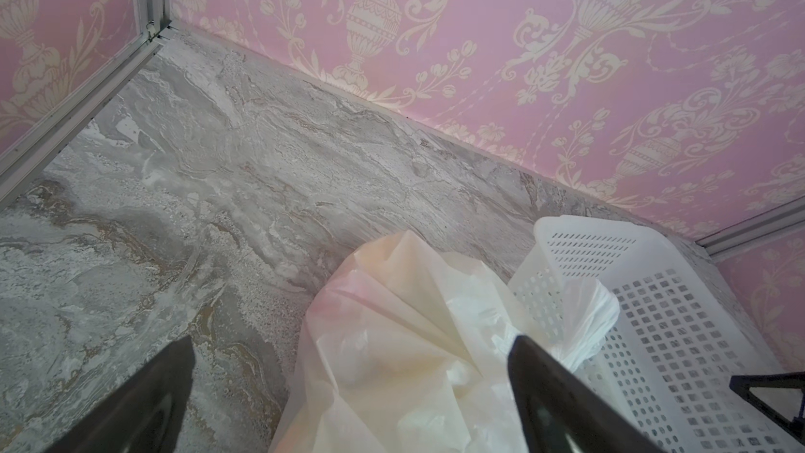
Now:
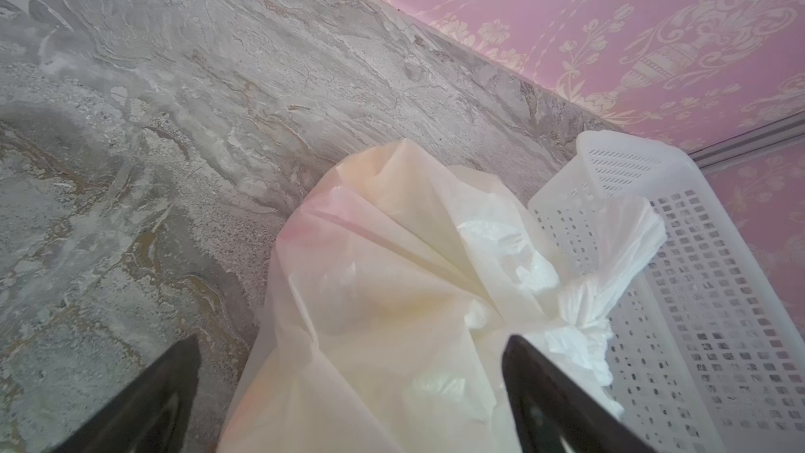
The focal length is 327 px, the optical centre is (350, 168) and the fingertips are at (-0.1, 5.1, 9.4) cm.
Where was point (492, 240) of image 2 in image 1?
[473, 313]
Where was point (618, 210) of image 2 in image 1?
[579, 289]
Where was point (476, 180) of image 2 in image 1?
[462, 265]
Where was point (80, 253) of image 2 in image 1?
[159, 321]
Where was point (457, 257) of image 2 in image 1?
[448, 327]
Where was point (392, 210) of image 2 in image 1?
[397, 289]
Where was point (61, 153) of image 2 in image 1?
[151, 244]
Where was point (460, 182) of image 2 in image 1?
[448, 266]
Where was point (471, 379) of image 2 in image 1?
[449, 419]
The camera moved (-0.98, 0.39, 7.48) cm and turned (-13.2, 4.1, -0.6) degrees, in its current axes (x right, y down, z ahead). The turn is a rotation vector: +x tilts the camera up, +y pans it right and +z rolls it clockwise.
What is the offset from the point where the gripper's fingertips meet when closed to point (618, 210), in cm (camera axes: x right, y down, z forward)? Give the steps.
Match in image 1: (579, 289)
Lens distortion: small
With the camera's turn undone = (579, 289) rotated by (13.2, -4.1, 0.6) degrees = (534, 207)
Parallax in x = 534 - 618 = -84 px
Pixels from centre = 534 - 350 = 184 px
Depth = (focal length * move right - pixels from centre * move ahead) / parallax = (327 * (-0.98) - 184 * 7.48) / (-84) = (-320.46 - 1376.32) / (-84) = -1696.78 / (-84) = 20.2 cm
Right of the camera ≈ 16.6 cm
Down from the camera ≈ 2.4 cm
From the fingertips = (right, down, depth) - fingertips = (16.6, 2.4, 20.2) - (-0.1, 5.1, 9.4) = (16.7, -2.7, 10.8) cm
Between the fingers? no
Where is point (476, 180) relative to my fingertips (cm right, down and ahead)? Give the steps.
Match in image 1: (462, 265)
Lens distortion: small
With the camera's turn undone = (462, 265) rotated by (13.2, -4.1, 0.6) degrees = (432, 187)
Parallax in x = 432 - 476 = -44 px
Pixels from centre = 432 - 350 = 82 px
Depth = (focal length * move right - pixels from centre * move ahead) / parallax = (327 * (-0.98) - 82 * 7.48) / (-44) = (-320.46 - 613.36) / (-44) = -933.82 / (-44) = 21.2 cm
Right of the camera = (x - centre x) * depth / focal length = (476 - 350) * 21.2 / 327 = 8.2 cm
Down from the camera = (y - centre y) * depth / focal length = (180 - 168) * 21.2 / 327 = 0.8 cm
From the fingertips = (right, down, depth) - fingertips = (8.2, 0.8, 21.2) - (-0.1, 5.1, 9.4) = (8.3, -4.3, 11.8) cm
Between the fingers? no
